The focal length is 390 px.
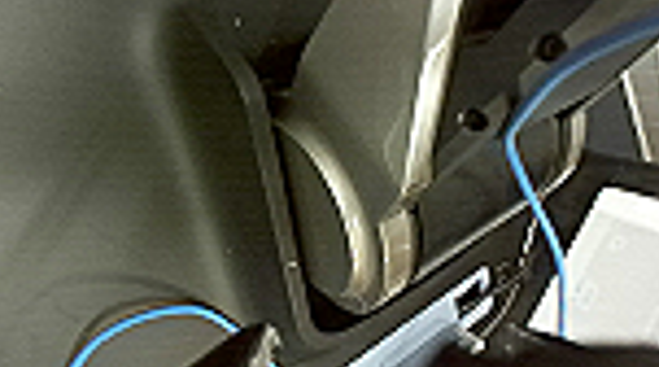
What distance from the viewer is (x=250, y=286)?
0.232m

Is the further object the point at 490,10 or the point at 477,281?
the point at 477,281

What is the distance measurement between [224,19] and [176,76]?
5.9cm

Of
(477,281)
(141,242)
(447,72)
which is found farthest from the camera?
(477,281)

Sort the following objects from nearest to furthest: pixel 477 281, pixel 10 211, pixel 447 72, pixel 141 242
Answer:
pixel 447 72 → pixel 10 211 → pixel 141 242 → pixel 477 281

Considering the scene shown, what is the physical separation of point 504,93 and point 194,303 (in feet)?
0.633

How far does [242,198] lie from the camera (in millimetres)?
206

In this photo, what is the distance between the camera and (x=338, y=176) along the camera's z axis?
17.2 centimetres

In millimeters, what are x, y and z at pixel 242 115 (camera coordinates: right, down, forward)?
(-41, -32, 182)

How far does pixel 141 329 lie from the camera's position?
0.206 meters

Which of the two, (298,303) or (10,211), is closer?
(10,211)

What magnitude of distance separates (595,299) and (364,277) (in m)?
0.779

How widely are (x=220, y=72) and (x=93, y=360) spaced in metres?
0.160

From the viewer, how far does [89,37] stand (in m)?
0.174

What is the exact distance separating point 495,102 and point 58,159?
0.184 meters

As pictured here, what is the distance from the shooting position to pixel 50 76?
0.552 ft

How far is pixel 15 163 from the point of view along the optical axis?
16.6cm

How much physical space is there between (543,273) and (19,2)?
2.973 feet

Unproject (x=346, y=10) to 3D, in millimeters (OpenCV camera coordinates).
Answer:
(6, -63, 145)

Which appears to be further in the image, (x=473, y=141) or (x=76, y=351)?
(x=76, y=351)

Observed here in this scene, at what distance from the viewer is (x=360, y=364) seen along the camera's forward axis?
0.310m

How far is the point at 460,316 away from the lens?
37.3 cm

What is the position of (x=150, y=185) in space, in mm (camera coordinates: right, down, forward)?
(-93, 1, 200)
